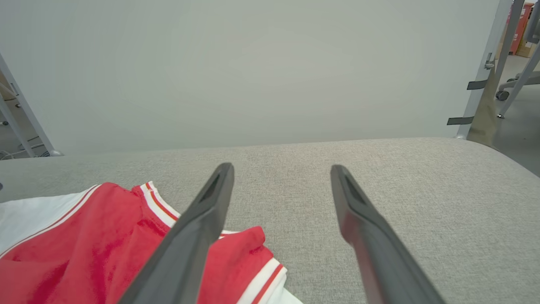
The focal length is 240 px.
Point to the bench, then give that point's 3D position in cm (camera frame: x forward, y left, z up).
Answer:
(402, 183), at (29.5, -16.3, -3.9)

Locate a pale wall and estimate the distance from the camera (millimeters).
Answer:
(254, 45), 543 millimeters

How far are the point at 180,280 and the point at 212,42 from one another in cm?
57.0

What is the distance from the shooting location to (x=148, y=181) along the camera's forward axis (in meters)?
0.330

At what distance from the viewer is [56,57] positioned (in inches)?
22.87

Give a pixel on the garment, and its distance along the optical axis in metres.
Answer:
(81, 248), 0.203 metres

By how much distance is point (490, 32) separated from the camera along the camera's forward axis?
496 millimetres

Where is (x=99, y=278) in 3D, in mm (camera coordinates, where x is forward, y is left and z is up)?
(186, 133, -98)

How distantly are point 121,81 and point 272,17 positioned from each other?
0.406m

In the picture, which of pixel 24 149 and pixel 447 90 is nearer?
pixel 447 90

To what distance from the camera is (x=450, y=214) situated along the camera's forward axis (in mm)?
248

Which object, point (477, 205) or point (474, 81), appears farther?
point (474, 81)

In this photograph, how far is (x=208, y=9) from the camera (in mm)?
509

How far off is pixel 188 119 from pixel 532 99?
2.154m

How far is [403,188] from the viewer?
0.288 m

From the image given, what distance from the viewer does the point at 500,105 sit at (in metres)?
1.380

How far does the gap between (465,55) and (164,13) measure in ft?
2.218

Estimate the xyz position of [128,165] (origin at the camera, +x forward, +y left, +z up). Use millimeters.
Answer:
(380, 224, -21)

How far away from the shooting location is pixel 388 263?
0.064 m

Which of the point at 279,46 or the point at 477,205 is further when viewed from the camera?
the point at 279,46
